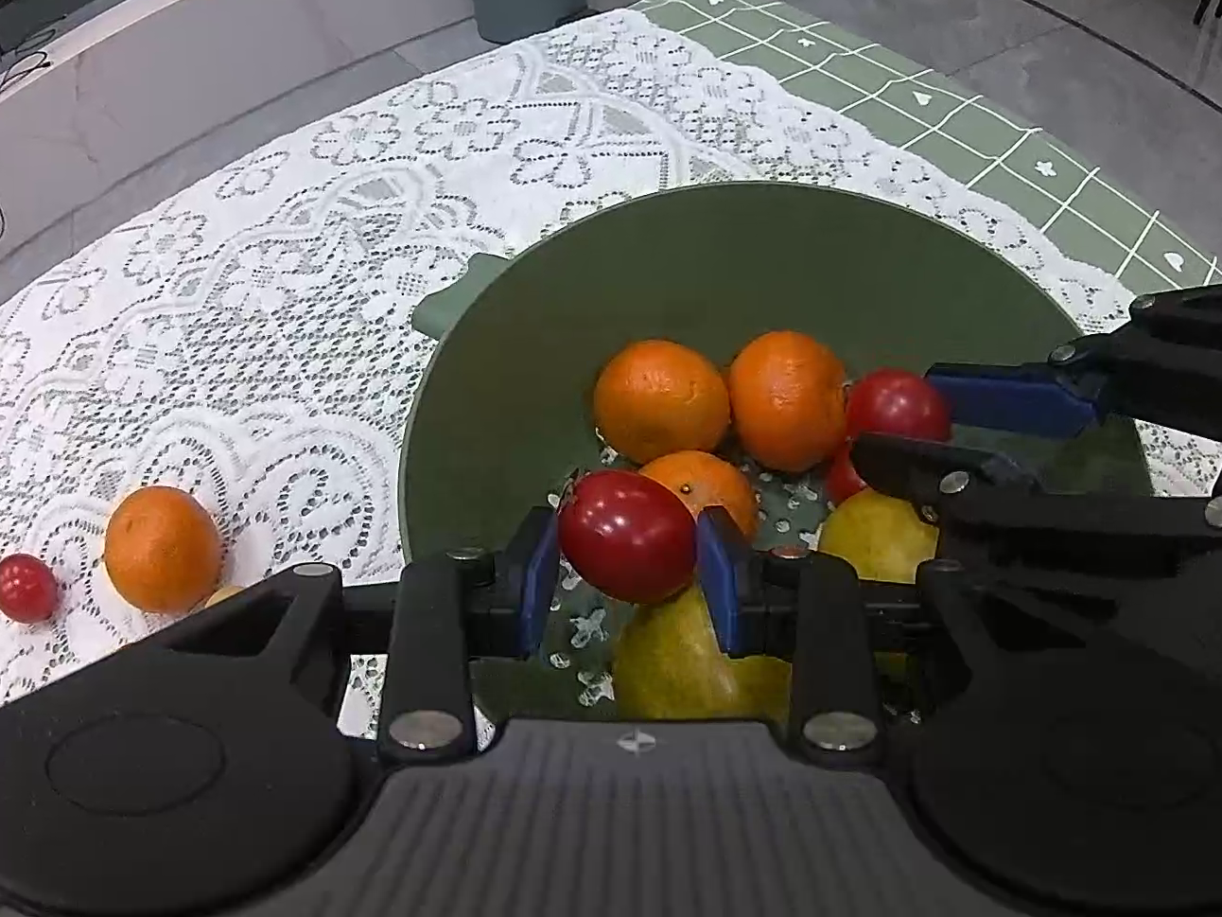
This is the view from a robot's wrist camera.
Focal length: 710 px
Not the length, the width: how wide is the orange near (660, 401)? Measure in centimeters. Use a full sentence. A gripper closing on the orange near (660, 401) needs an opening of about 4.3 cm.
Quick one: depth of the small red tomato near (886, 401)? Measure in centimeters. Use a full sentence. Looking through the camera, the small red tomato near (886, 401) is about 18.4 cm away.
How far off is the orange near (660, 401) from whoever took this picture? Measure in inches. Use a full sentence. The z-distance from the camera to the orange near (660, 401) is 8.7 in.
